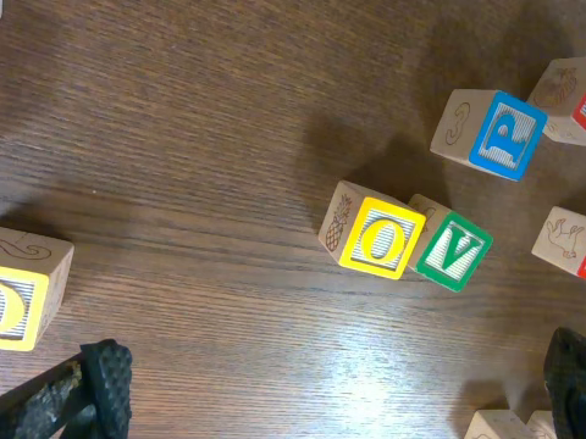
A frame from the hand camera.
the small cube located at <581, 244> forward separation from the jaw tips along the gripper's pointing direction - 0.104 meters.
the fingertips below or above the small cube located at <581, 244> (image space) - Below.
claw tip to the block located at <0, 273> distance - 0.107 meters.
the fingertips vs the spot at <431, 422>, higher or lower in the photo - Higher.
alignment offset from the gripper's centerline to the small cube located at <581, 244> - Right by 0.131 meters; down by 0.027 meters.
